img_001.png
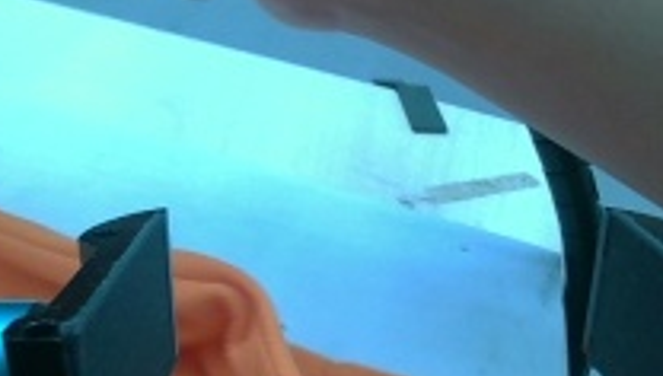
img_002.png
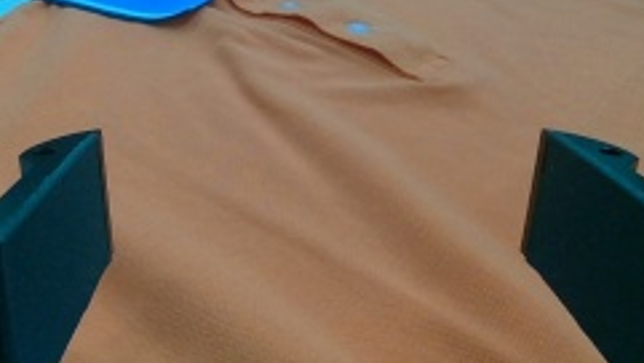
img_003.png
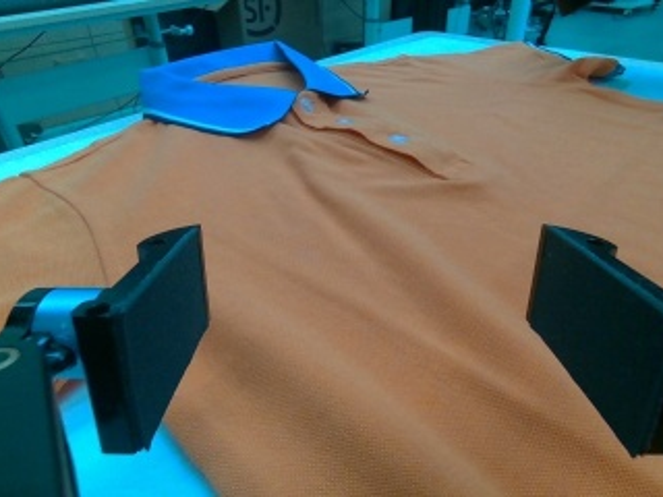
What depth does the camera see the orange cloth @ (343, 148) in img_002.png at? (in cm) ~22.9 centimetres.
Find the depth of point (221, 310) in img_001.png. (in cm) ~21.4 centimetres.
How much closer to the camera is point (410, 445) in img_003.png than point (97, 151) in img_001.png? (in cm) 17.2 centimetres.
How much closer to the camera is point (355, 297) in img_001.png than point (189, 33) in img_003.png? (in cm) 149.2 centimetres.
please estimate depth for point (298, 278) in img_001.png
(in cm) ~27.1 centimetres.
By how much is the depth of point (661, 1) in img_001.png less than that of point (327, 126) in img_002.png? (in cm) 6.6 centimetres.
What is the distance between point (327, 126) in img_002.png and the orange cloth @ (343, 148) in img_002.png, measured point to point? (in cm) ~1.6 centimetres.
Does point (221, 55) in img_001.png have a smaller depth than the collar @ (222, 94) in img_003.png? No.
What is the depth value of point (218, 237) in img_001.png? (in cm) ~28.0 centimetres.
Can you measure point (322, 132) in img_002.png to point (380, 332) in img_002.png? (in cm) ~9.9 centimetres.
